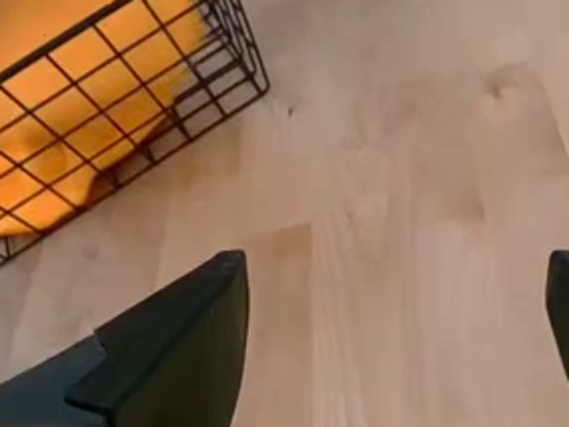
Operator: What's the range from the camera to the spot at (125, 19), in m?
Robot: It's roughly 0.390 meters from the lens.
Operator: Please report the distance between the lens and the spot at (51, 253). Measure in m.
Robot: Its depth is about 0.444 meters.
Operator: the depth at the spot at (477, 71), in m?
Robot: 0.379 meters or so.
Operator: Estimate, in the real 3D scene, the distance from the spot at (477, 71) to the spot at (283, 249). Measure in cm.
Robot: About 15.8 centimeters, straight-line.
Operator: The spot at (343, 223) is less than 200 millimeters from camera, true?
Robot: no
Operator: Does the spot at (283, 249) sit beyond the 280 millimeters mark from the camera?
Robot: yes
